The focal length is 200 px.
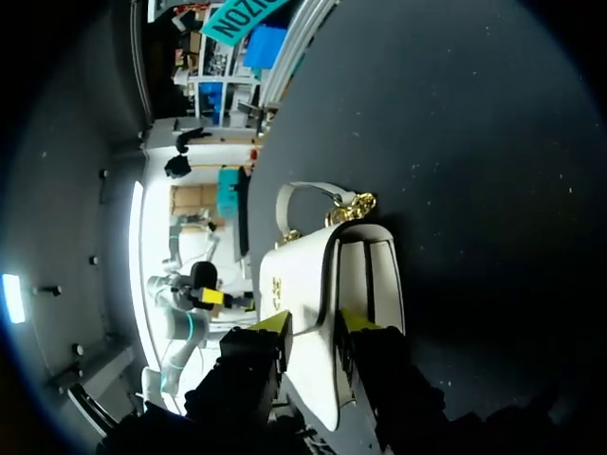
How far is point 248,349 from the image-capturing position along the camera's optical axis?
0.069 meters

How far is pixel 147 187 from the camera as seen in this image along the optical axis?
2558mm

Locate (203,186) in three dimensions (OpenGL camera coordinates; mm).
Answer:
(-1898, 849, -2990)

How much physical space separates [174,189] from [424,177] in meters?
3.721

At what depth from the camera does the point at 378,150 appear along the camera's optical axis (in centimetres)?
12.7

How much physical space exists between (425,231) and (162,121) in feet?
14.654

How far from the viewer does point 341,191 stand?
15.9 cm

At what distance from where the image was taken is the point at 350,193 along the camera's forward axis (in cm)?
15.1

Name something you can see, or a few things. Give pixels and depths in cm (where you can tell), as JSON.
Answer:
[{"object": "curved handle", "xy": [284, 209], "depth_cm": 29.7}, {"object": "gold chain fitting", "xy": [351, 208]}, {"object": "bag", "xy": [303, 275], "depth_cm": 12.4}]

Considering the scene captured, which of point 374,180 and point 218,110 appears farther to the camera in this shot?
point 218,110

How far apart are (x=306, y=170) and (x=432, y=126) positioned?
175 millimetres

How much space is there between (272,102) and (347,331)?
0.914 metres

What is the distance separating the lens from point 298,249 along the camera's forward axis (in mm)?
141

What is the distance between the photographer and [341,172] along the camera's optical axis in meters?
0.171

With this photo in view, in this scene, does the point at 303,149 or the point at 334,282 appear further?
the point at 303,149

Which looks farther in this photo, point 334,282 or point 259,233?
point 259,233

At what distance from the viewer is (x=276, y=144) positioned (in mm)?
381

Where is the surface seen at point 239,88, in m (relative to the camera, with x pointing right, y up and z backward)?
(-1.097, 2.153, -2.205)
